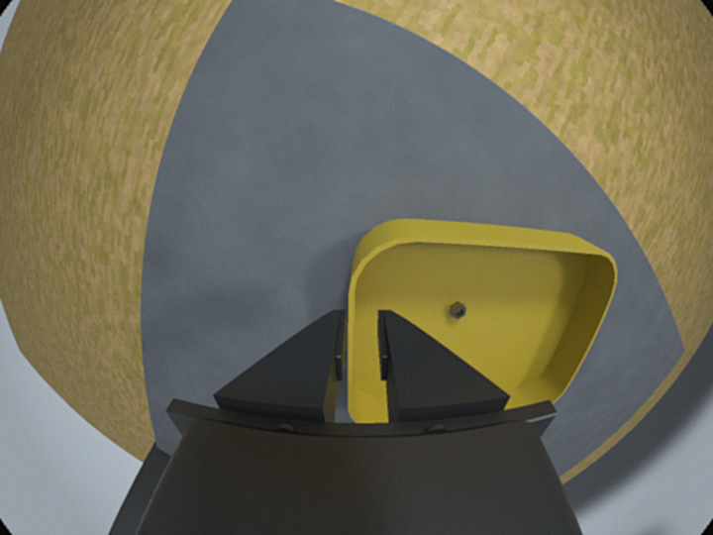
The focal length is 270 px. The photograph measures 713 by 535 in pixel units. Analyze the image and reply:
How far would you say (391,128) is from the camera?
0.171 meters

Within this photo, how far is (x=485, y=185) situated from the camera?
0.603 feet

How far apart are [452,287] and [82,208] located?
177.7cm

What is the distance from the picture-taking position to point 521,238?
6.44 inches

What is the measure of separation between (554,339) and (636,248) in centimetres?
15.3

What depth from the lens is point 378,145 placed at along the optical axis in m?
0.176

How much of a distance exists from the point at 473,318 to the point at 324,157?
18.5 cm

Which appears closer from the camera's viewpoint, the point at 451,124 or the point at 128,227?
the point at 451,124

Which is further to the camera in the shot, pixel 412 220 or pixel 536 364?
pixel 536 364

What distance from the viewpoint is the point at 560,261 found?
0.661 feet

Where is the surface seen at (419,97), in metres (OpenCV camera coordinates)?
(0.044, -0.119, 0.161)

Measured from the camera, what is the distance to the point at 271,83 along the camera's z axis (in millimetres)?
159

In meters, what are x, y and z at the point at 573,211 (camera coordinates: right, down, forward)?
(0.196, -0.050, 0.185)

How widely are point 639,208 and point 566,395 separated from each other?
1379 millimetres

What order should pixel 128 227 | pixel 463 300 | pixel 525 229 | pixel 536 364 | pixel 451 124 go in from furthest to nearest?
pixel 128 227 > pixel 536 364 > pixel 463 300 > pixel 525 229 > pixel 451 124

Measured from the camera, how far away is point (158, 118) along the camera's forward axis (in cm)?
78.0

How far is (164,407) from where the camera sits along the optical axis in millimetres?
320
